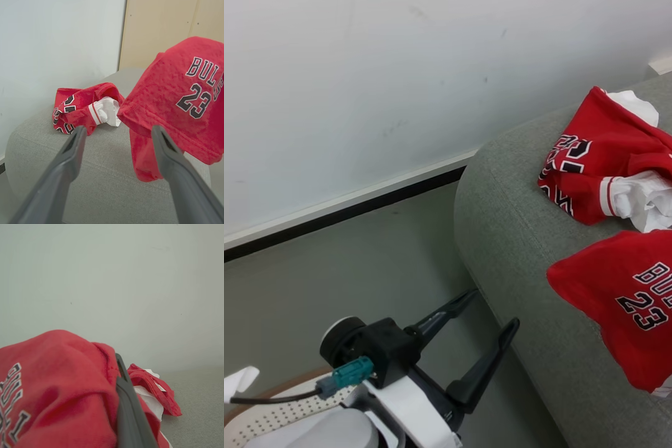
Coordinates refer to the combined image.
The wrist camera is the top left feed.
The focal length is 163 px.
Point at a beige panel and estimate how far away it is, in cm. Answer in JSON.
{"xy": [162, 23], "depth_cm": 132.3}
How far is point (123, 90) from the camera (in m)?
0.673
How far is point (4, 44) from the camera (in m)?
0.564
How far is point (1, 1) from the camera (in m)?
0.511
